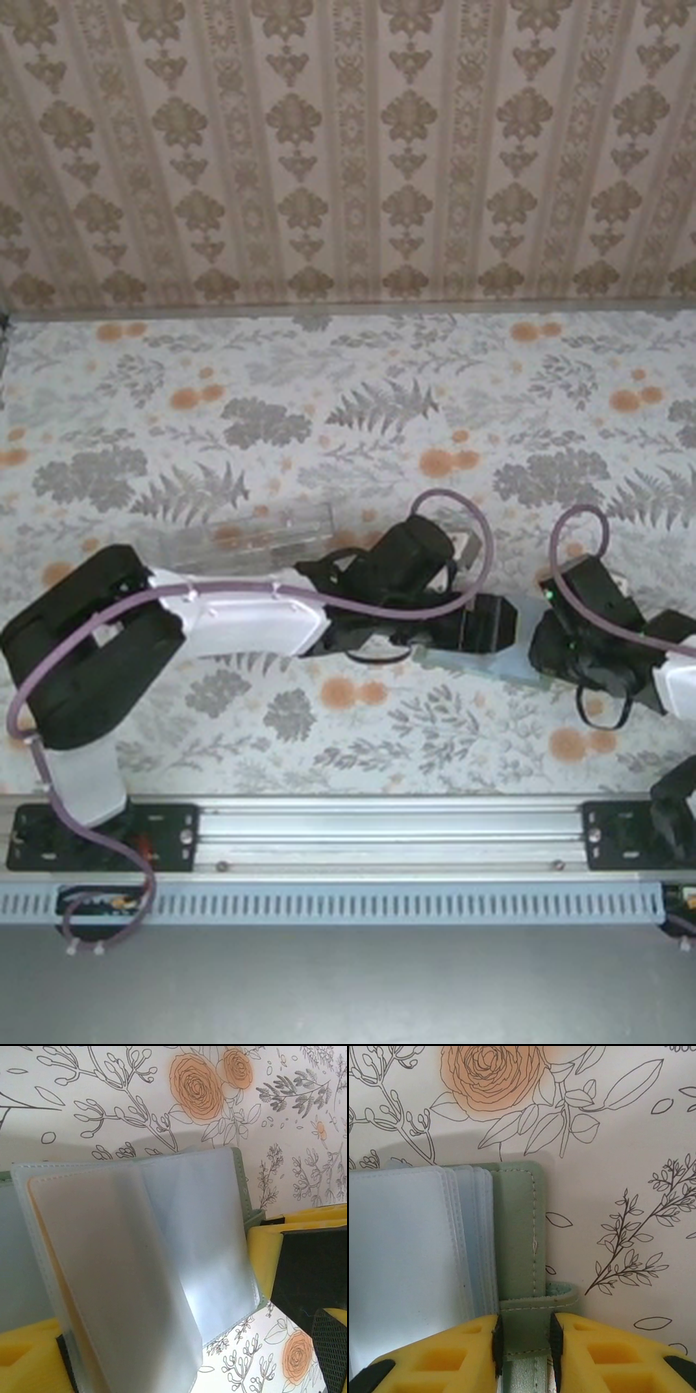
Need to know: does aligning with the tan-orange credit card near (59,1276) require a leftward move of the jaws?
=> Yes
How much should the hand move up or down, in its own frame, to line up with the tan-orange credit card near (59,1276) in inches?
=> 0.7 in up
